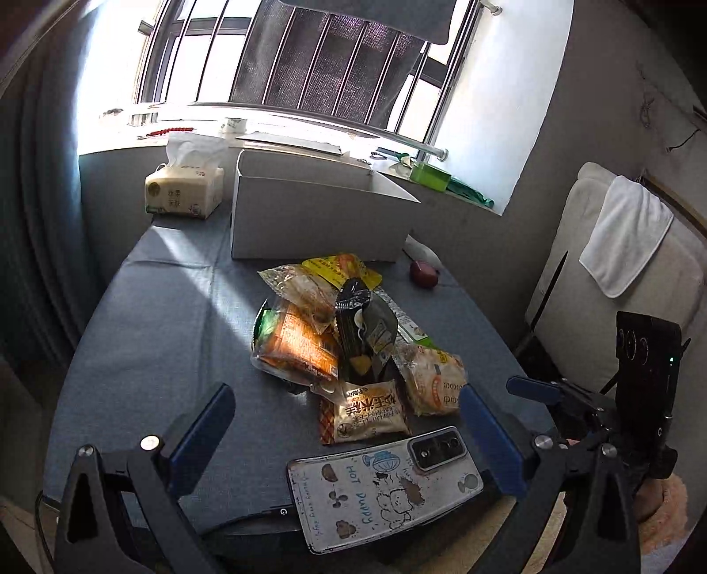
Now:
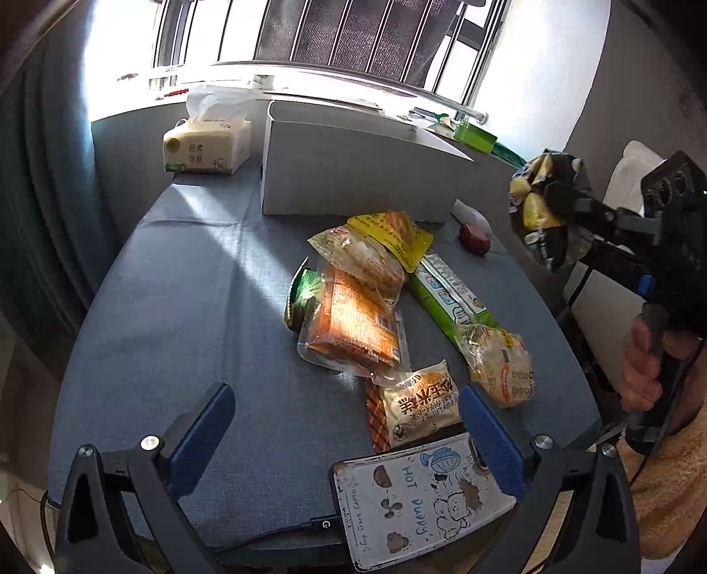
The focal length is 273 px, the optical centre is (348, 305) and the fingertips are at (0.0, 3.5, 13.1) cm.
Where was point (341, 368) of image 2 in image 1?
[287, 377]
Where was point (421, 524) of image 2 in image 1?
[366, 515]
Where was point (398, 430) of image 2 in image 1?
[342, 428]
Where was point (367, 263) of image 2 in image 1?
[304, 293]
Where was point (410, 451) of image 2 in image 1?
[353, 453]
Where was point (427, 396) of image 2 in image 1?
[370, 405]
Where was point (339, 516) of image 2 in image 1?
[294, 505]
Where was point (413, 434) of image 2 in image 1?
[355, 434]
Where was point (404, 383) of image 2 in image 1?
[348, 393]
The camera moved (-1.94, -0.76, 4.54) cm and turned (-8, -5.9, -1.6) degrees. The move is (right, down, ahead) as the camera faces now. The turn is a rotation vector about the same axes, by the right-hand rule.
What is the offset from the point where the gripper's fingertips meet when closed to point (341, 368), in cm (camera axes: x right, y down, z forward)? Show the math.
In image 1: (287, 377)
Lens distortion: too large to triangulate
Depth ≈ 16.9 cm
Right of the camera = (x - centre x) · depth / focal length = (341 - 348) · 16.9 / 273 = -0.4 cm
Down from the camera = (y - centre y) · depth / focal length = (368 - 305) · 16.9 / 273 = 3.9 cm
Offset = (right, down, depth) - fingertips = (-0.4, 3.9, 16.9) - (0.0, 3.5, 13.1) = (-0.4, 0.4, 3.8) cm
Between the fingers? no
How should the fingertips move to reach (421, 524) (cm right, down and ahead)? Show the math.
In image 1: (366, 515)
Lens distortion: too large to triangulate
Depth ≈ 12.1 cm
Right of the camera ≈ 4.4 cm
Down from the camera ≈ 13.3 cm
Offset = (right, down, depth) - fingertips = (4.4, 13.3, 12.1) - (0.0, 3.5, 13.1) = (4.4, 9.8, -1.0) cm
Between the fingers? no
